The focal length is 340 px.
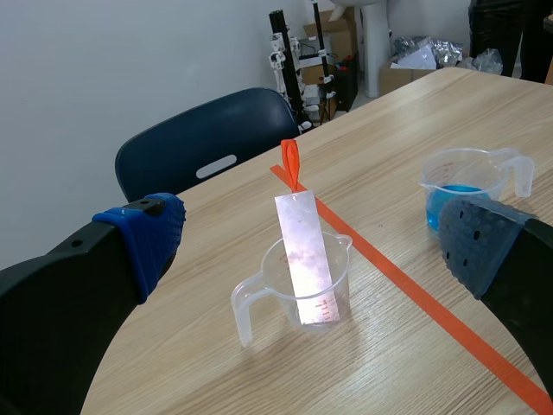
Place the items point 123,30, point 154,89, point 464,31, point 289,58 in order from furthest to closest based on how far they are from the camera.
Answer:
1. point 464,31
2. point 289,58
3. point 154,89
4. point 123,30

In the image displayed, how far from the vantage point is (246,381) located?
0.36m

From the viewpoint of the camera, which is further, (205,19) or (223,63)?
(223,63)

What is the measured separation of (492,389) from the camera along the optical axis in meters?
0.30

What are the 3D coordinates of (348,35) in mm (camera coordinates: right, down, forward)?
(485, -1253, 2364)

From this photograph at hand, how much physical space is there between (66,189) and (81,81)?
35.7 centimetres

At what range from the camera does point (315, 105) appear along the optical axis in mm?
2285

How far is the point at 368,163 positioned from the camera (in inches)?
23.92

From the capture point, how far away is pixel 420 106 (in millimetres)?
721

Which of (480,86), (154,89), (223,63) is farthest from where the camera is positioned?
(223,63)

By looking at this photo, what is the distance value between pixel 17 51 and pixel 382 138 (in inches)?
40.31

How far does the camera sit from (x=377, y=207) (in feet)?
1.70

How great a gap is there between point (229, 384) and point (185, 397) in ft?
0.16

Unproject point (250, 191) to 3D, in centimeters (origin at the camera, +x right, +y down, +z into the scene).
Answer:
(-5.4, -4.1, 62.6)

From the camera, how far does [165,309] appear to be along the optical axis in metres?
0.46

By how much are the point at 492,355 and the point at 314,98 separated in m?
2.16

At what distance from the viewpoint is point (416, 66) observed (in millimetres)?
2150

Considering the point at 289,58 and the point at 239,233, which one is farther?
the point at 289,58

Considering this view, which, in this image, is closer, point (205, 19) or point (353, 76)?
point (205, 19)

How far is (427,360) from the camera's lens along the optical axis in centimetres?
33.5

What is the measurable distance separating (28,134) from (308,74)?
175.8cm

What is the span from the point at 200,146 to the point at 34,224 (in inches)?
25.79

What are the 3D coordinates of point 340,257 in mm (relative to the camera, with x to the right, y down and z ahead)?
(65, 47, 368)
